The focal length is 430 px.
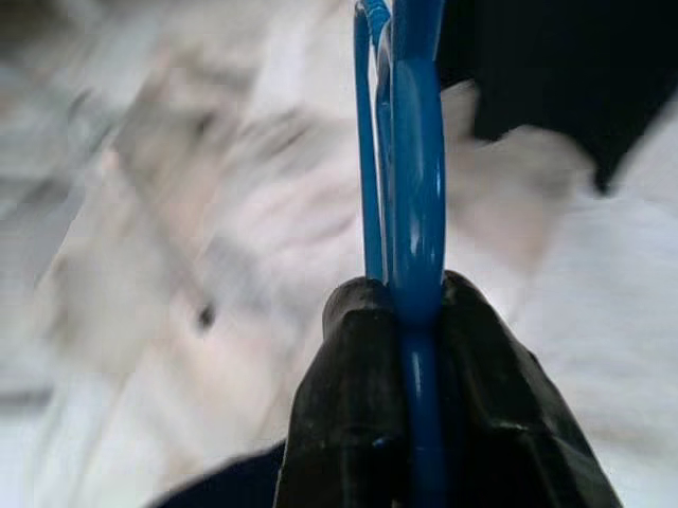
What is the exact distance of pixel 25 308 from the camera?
892 millimetres

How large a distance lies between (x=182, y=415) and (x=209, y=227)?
355mm

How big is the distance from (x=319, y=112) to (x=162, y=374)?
0.588 metres

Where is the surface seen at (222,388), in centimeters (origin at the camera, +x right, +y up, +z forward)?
(-21.1, -25.1, 75.9)

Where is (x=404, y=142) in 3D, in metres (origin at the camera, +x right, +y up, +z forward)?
(0.011, 0.019, 0.076)

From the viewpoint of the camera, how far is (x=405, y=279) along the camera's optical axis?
72 mm

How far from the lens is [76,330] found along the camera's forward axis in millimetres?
849

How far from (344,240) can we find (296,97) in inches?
12.92

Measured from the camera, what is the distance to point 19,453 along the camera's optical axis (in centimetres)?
81.7

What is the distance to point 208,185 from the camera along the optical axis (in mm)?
867

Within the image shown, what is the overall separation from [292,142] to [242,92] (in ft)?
0.588

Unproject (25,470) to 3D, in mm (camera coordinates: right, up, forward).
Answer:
(-602, -424, 807)

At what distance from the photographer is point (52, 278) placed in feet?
2.938

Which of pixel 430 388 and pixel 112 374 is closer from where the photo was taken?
pixel 430 388

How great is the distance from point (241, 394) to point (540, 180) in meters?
0.673

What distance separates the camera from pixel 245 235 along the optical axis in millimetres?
820

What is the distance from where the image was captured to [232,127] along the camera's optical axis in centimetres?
89.1

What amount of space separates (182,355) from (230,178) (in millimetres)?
356

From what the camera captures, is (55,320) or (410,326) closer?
(410,326)

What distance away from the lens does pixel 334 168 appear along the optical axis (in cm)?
81.6

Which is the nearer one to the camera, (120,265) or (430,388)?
(430,388)
